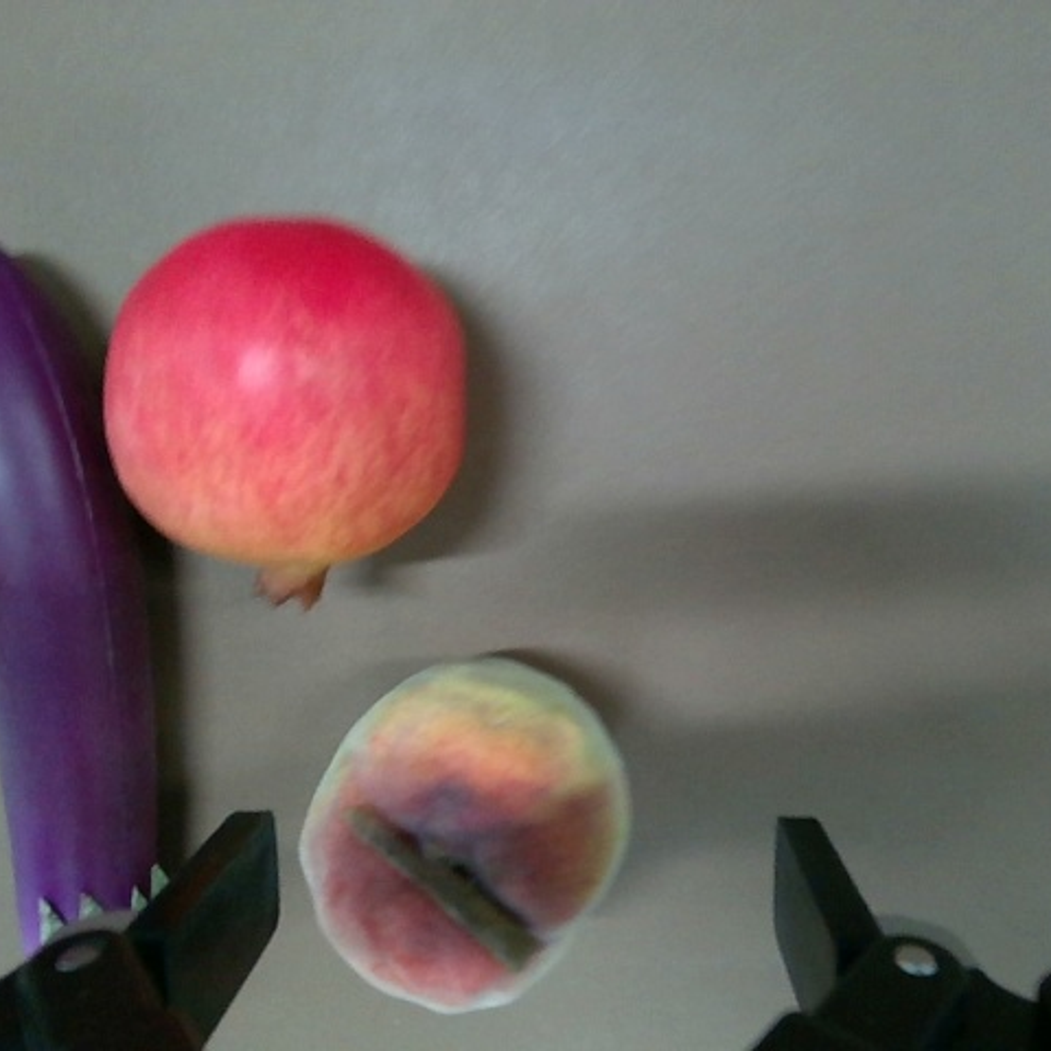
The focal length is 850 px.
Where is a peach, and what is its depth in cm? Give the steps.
Pixel: (465, 833)
Opposite edges: (360, 973), (567, 688)
Span in the image = √((567 − 360)² + (973 − 688)²) = 352 px
True span ≈ 7.7 cm
Depth = focal length × true span / span in the image = 850 × 7.7 / 352 = 18.6 cm
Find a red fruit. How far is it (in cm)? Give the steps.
Pixel: (285, 399)
Opposite edges: (127, 301), (444, 492)
Span in the image = √((444 − 127)² + (492 − 301)²) = 370 px
True span ≈ 7.2 cm
Depth = focal length × true span / span in the image = 850 × 7.2 / 370 = 16.5 cm
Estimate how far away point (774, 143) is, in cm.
20.7
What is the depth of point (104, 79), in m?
0.220
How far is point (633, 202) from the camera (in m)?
0.213
